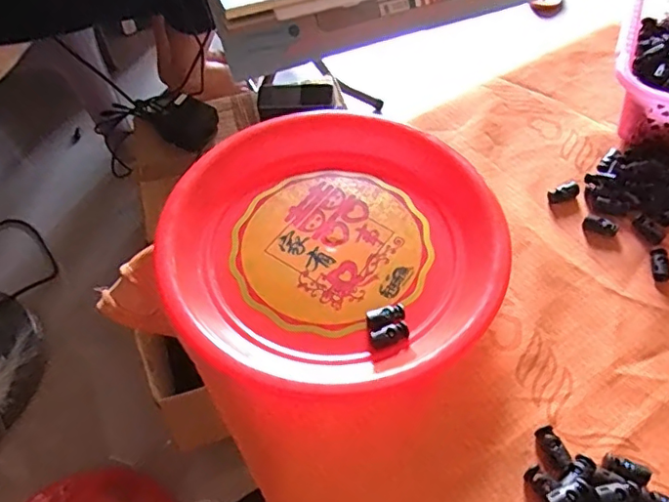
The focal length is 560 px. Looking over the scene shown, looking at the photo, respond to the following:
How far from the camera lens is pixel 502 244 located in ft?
1.376

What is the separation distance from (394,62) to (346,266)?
92.6 centimetres

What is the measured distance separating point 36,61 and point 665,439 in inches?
42.89

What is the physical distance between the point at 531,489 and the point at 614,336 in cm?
13.7

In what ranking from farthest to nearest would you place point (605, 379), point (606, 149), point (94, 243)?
point (94, 243)
point (606, 149)
point (605, 379)

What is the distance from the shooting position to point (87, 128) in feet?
4.112

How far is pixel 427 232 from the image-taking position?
0.456 meters

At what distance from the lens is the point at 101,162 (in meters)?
1.180

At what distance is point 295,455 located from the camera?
14.32 inches

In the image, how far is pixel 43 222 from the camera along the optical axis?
1.128 metres

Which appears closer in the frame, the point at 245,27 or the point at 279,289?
the point at 279,289

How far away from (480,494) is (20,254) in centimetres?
104.0

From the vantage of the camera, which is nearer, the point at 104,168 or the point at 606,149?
the point at 606,149

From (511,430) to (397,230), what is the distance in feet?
0.557

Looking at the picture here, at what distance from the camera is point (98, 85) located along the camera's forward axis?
1.176 meters

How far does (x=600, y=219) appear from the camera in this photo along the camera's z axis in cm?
47.6

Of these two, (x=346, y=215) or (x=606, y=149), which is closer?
(x=346, y=215)

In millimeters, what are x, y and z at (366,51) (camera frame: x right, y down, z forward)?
(67, -418, 1180)

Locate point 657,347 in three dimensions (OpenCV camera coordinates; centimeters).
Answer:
(23.8, 7.1, 41.5)

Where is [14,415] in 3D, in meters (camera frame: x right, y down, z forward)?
(-0.501, 0.258, 0.882)

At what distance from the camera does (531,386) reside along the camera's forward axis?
15.65 inches

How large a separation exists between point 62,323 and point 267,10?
0.728 meters

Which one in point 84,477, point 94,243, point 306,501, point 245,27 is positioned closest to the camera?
point 306,501
